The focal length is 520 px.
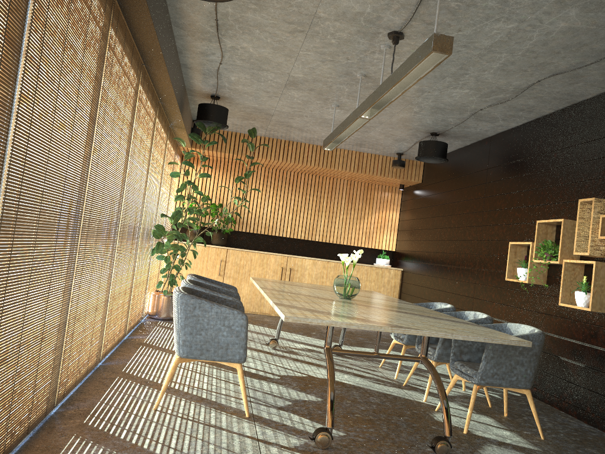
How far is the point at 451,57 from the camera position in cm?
528

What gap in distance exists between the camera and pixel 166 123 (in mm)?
7799

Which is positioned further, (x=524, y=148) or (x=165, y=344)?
(x=524, y=148)

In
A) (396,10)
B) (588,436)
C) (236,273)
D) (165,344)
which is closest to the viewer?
(396,10)

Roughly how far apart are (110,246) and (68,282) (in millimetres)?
1287

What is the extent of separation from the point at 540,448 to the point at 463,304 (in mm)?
3989

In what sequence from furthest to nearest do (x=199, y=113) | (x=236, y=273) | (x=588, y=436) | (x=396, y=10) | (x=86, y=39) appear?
1. (x=236, y=273)
2. (x=199, y=113)
3. (x=588, y=436)
4. (x=396, y=10)
5. (x=86, y=39)

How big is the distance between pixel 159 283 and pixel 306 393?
412cm

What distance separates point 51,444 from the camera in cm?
322

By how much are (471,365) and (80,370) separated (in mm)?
3483

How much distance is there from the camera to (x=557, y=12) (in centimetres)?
414

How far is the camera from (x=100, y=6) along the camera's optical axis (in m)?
3.57

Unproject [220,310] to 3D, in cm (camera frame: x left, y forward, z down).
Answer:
(65, 416, 66)

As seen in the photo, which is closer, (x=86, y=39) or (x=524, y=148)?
(x=86, y=39)

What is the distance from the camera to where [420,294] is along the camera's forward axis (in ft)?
32.8

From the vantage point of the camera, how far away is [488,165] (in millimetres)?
8021

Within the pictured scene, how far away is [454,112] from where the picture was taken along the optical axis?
7083 mm

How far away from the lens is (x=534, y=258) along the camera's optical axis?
19.6 feet

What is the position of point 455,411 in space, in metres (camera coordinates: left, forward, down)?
(-1.51, 5.16, 1.81)

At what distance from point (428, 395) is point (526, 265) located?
82.7 inches

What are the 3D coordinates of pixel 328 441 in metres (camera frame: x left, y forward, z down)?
(-0.18, 3.71, 1.51)

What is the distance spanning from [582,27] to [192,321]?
3997 millimetres

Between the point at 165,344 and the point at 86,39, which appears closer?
the point at 86,39
